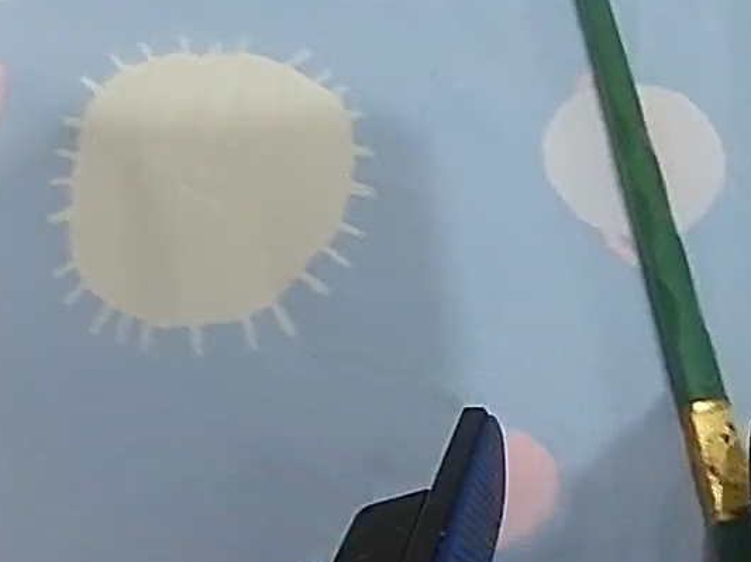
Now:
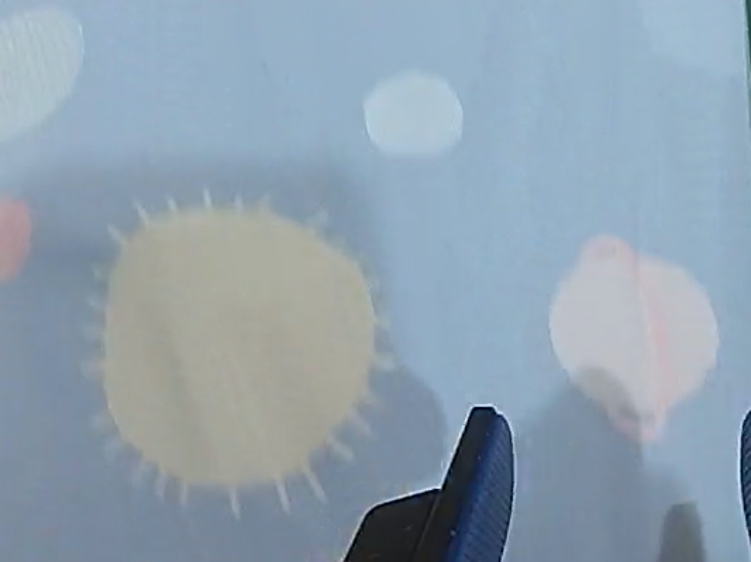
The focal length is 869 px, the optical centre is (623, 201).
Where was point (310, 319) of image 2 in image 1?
[287, 152]
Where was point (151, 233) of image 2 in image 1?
[125, 79]
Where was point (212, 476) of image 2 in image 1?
[176, 319]
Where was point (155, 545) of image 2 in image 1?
[113, 397]
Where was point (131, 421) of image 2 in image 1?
[95, 268]
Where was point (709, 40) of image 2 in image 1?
out of view
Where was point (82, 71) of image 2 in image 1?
out of view
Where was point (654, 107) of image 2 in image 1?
out of view
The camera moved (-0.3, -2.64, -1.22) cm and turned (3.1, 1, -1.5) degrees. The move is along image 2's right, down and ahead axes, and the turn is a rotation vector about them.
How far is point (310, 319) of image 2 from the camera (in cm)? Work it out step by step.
Same point in image 1: (287, 152)
Lens distortion: too large to triangulate
Depth ≈ 16.8 cm
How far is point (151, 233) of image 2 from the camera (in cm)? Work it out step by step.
Same point in image 1: (125, 79)
Lens distortion: too large to triangulate
Depth ≈ 17.3 cm
